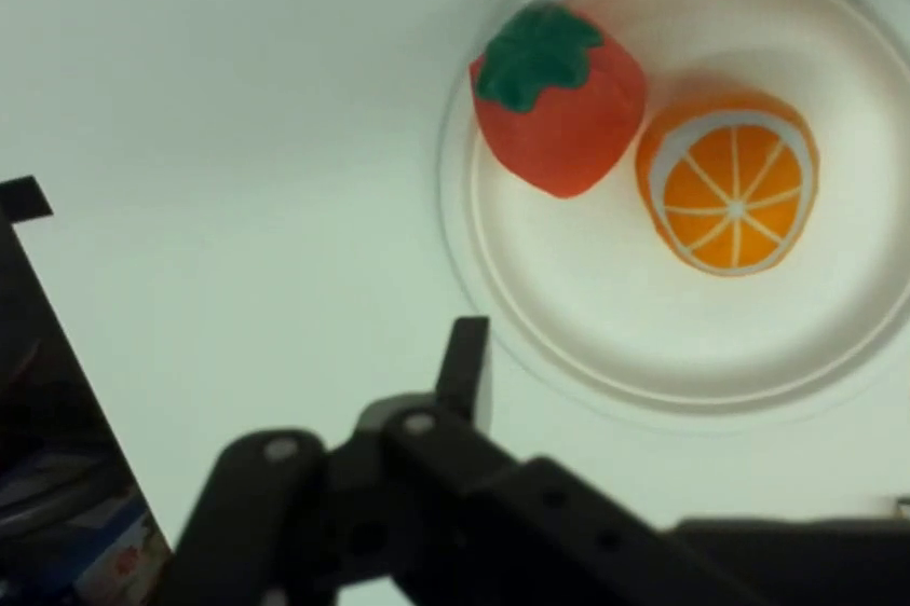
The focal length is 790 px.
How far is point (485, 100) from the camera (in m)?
0.225
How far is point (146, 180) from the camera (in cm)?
32.1
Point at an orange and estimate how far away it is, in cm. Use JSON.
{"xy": [734, 201], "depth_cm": 22.7}
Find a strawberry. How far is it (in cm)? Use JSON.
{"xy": [566, 120], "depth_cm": 22.8}
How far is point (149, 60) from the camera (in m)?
0.301
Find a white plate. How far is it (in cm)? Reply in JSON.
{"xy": [879, 189], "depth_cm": 26.1}
